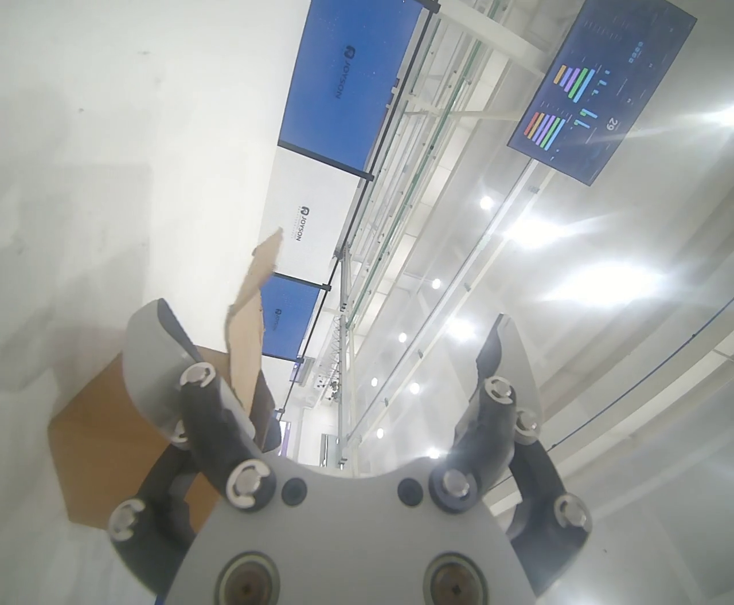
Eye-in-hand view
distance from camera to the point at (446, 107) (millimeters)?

4655 mm

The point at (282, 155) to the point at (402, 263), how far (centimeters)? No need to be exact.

428 cm

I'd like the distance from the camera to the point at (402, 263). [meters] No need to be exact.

6.55 m

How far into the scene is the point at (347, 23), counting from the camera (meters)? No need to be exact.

2.20 m

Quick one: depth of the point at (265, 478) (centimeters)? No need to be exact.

6 cm

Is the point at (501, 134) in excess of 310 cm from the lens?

yes

